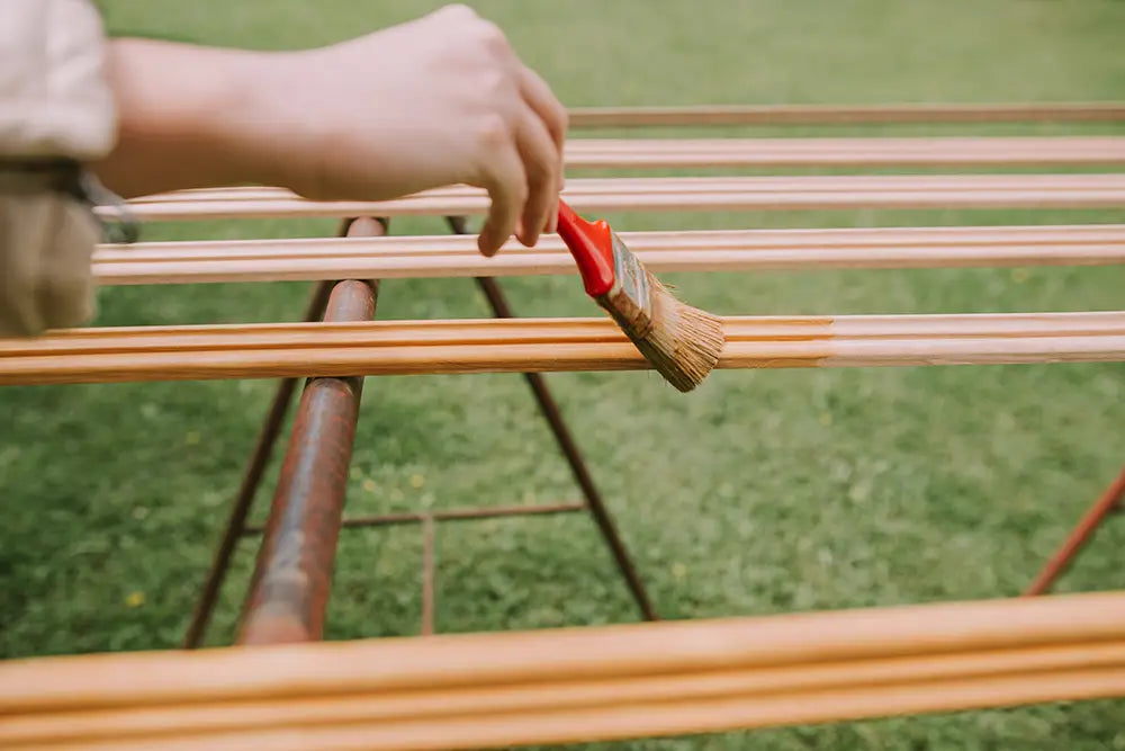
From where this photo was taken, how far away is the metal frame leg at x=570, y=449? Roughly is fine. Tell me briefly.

1.5 metres.

